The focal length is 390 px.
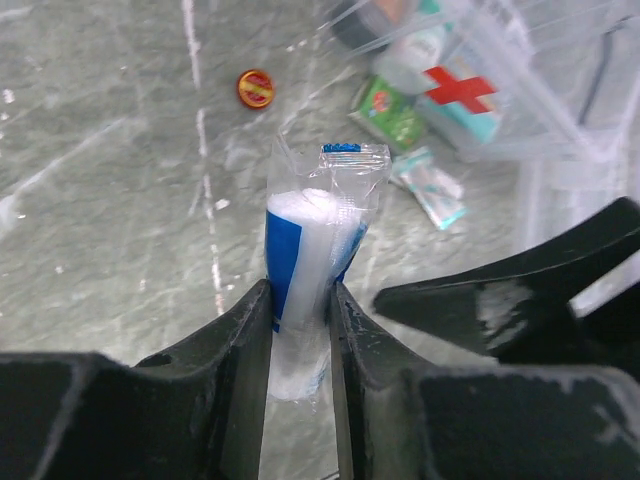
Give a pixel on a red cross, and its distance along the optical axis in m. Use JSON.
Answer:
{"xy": [458, 88], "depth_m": 0.276}

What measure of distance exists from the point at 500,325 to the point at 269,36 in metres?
0.23

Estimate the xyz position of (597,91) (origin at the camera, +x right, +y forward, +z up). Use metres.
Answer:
(0.221, 0.307, 0.120)

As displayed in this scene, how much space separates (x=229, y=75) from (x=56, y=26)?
97 mm

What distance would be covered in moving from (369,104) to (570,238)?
17.6cm

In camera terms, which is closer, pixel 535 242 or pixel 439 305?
pixel 439 305

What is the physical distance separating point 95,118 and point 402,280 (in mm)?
271

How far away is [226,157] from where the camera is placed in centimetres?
26.8

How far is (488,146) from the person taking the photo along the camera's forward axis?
34.0 cm

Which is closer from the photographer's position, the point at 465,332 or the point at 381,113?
the point at 465,332

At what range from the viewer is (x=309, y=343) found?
145 millimetres

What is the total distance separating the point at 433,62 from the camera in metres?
0.26

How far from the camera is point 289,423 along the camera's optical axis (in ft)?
1.07

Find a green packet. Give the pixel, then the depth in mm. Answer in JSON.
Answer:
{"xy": [390, 112], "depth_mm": 303}

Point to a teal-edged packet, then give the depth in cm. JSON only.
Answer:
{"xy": [427, 186], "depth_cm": 34.4}

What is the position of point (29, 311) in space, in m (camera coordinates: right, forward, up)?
(-0.169, 0.226, -0.040)

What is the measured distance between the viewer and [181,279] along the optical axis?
0.27m

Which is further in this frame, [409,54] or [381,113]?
[381,113]

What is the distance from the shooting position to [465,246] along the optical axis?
0.40m

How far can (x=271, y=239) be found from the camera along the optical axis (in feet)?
0.43
